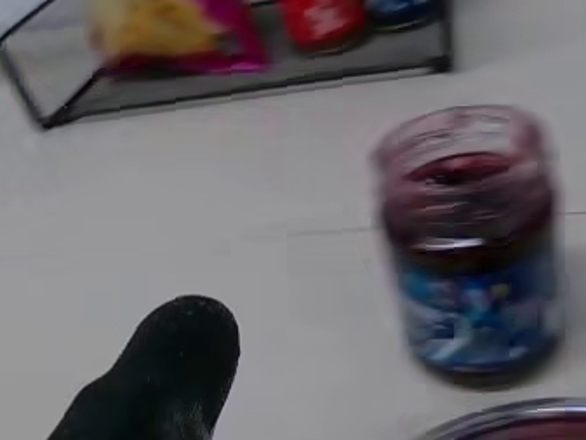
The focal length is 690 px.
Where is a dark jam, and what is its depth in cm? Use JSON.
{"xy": [470, 200], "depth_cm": 20.0}
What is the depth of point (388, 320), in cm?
27.5
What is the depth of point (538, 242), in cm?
21.1
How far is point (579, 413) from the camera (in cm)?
20.0
